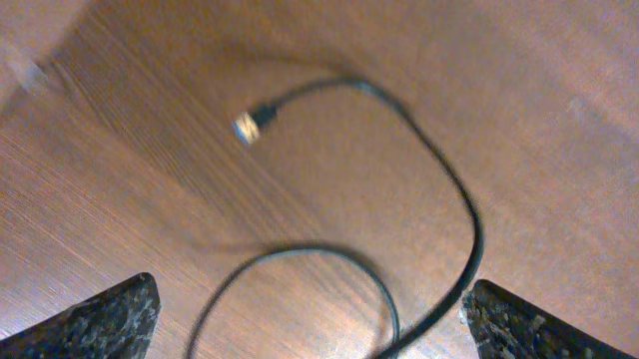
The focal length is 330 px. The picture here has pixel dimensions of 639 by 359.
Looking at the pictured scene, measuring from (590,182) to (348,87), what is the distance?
0.24m

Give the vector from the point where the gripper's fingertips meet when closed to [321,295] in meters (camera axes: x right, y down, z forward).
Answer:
(0.003, 0.065, 0.182)

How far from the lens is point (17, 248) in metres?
0.26

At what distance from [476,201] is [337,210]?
0.12 m

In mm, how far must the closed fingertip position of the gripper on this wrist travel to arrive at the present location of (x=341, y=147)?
192

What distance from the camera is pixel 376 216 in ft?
0.92

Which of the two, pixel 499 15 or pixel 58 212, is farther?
pixel 499 15

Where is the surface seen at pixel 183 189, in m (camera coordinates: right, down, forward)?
(-0.113, 0.008, 0.268)

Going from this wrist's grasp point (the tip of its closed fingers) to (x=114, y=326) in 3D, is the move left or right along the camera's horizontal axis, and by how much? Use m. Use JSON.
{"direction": "left", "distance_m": 0.046}

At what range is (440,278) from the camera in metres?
0.28

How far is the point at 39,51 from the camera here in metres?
0.26

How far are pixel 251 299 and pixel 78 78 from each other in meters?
0.23

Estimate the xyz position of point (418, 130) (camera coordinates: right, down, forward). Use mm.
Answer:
(85, -43, 280)

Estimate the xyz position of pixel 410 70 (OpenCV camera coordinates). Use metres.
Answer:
(0.078, -0.095, 0.279)

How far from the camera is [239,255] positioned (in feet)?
0.89

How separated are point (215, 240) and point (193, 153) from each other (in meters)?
0.07

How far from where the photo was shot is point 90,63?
0.855 ft

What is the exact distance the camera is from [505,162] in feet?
0.94

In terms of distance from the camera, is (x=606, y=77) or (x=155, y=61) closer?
(x=155, y=61)

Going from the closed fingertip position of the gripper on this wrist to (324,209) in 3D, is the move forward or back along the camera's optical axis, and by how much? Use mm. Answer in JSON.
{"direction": "forward", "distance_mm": 181}

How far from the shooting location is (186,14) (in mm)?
265

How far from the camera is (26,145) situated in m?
0.26

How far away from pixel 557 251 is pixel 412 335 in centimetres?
15.2

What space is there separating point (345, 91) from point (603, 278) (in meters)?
0.29
